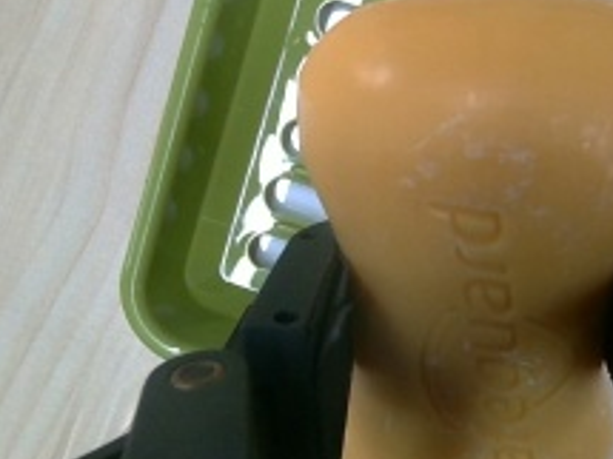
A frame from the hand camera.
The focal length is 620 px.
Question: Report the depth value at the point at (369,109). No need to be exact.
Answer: ~68 millimetres

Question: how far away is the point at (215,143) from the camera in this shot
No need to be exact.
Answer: ~175 millimetres

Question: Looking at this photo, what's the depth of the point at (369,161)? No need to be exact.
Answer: ~70 millimetres

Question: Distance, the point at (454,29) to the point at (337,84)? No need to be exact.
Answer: ~15 millimetres

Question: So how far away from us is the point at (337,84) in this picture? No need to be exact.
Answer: ~71 millimetres

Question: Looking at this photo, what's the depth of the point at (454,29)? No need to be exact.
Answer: ~67 millimetres

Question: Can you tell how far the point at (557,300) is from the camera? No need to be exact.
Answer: ~74 millimetres

